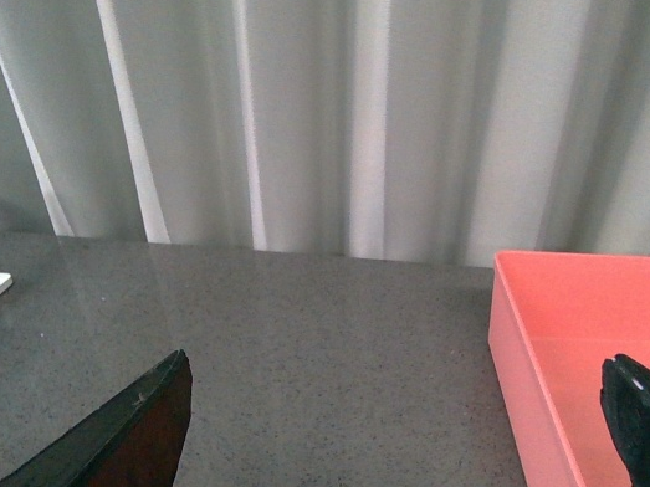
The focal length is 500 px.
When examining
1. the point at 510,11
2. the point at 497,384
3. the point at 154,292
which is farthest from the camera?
the point at 154,292

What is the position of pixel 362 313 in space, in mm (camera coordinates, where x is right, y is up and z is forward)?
(43, -81, 565)

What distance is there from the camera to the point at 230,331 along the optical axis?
1.790 feet

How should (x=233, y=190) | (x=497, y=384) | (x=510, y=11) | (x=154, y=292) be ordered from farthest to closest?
(x=233, y=190), (x=154, y=292), (x=510, y=11), (x=497, y=384)

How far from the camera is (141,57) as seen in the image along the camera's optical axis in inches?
23.41

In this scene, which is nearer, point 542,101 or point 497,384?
point 497,384

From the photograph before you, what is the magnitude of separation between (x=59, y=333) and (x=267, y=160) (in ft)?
1.023

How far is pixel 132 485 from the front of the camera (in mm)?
79

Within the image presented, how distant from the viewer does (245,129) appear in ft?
2.045

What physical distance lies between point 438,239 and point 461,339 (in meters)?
0.194

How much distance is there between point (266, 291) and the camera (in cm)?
61.2

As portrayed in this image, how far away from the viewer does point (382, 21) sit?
0.524 metres

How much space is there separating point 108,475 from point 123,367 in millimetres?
469

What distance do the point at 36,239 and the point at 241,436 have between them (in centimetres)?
51.6

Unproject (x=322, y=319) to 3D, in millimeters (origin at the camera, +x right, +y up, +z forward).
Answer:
(-2, -86, 558)

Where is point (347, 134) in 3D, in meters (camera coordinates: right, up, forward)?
(0.029, 0.137, 0.627)

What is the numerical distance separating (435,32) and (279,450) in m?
0.451

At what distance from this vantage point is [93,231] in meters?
0.749

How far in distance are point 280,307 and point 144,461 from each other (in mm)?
499

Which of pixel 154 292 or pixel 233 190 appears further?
pixel 233 190

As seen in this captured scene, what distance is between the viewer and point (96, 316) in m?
0.578

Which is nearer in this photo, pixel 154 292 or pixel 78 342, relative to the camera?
pixel 78 342

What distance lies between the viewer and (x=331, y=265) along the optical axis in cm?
66.2
